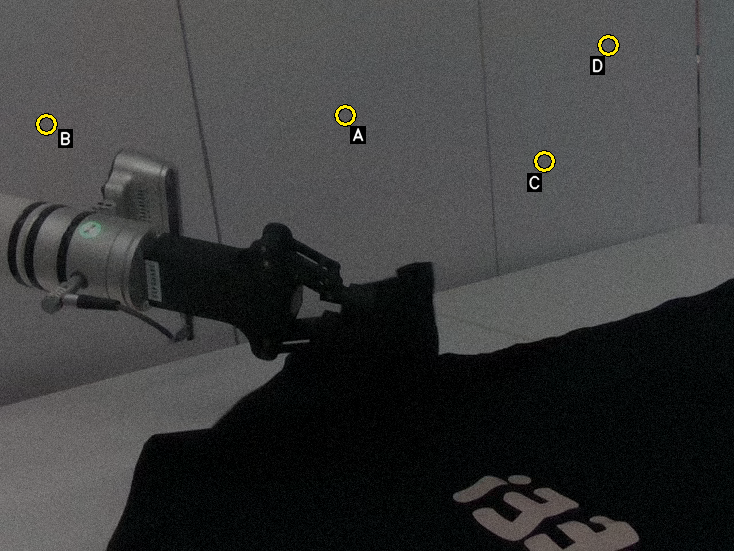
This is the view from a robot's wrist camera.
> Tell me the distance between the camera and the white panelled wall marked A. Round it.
Approximately 88cm.
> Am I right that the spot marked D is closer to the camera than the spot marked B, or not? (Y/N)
N.
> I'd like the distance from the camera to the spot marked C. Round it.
Approximately 103cm.
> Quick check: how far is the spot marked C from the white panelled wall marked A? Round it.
Approximately 32cm.
